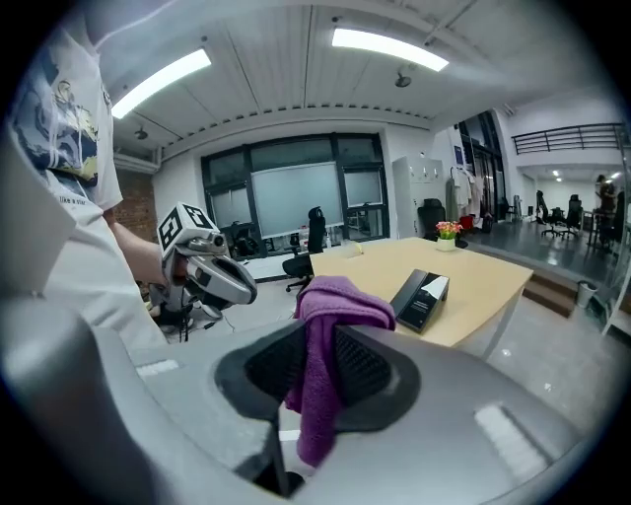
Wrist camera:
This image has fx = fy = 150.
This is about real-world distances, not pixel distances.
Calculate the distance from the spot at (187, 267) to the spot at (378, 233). 3.16 meters
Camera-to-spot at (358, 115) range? 2.02 meters
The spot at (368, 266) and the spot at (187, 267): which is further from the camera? The spot at (368, 266)
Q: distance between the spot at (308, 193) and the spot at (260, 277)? 1.70 meters
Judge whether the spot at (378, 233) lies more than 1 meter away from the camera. Yep
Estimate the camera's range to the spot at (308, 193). 2.60 meters
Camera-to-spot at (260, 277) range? 2.47 meters
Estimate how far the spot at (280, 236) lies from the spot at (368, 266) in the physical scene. 2.16 meters
